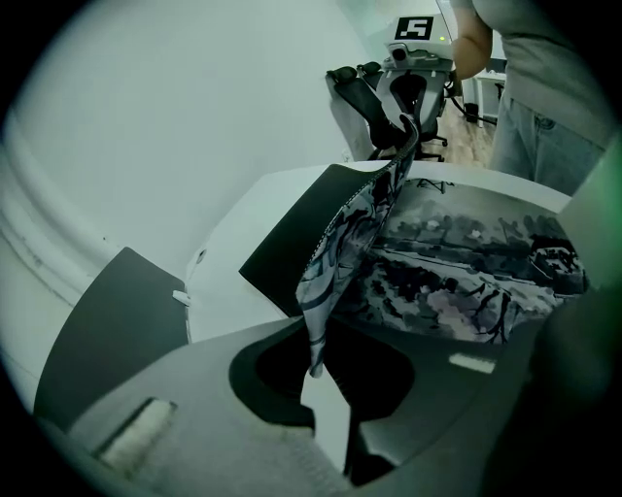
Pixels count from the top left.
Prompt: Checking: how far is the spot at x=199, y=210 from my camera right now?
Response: 23.6 inches.

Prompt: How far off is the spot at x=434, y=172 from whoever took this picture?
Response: 7.7 inches.

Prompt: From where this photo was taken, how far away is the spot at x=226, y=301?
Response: 10.4 inches.

